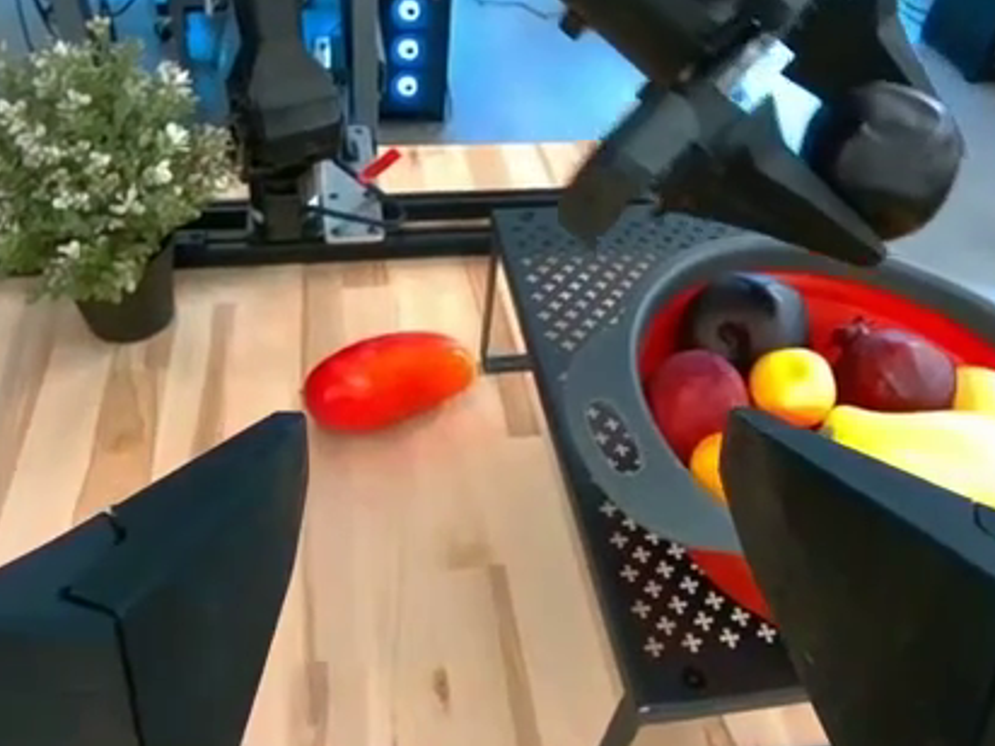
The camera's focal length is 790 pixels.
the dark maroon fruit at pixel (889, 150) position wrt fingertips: 13.6 cm to the right, then 1.6 cm up, then 17.3 cm forward
